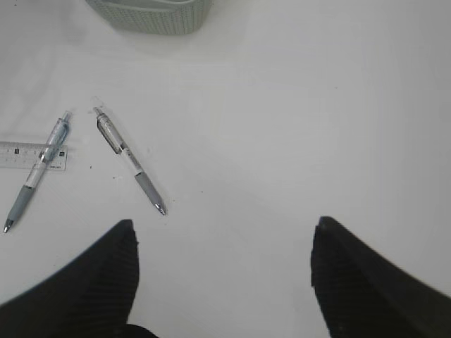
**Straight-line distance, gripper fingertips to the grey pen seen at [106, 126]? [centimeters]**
31.8 cm

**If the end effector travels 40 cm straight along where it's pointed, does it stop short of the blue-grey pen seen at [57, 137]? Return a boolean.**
false

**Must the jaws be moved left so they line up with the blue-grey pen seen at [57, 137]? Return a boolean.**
true

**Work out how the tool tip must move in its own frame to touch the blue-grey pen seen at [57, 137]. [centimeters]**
18.8 cm left, 7.6 cm down, 28.4 cm forward

